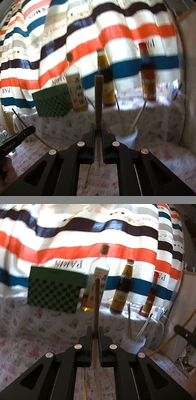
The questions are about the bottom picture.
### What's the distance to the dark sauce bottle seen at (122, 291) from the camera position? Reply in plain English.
The estimated depth of the dark sauce bottle seen at (122, 291) from the camera is 0.373 m.

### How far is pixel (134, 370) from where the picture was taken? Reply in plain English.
The camera sees pixel (134, 370) at a depth of 0.055 m.

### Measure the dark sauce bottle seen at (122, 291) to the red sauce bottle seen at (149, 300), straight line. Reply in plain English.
The dark sauce bottle seen at (122, 291) and the red sauce bottle seen at (149, 300) sit about 0.181 m from each other.

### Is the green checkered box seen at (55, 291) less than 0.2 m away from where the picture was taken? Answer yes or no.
No

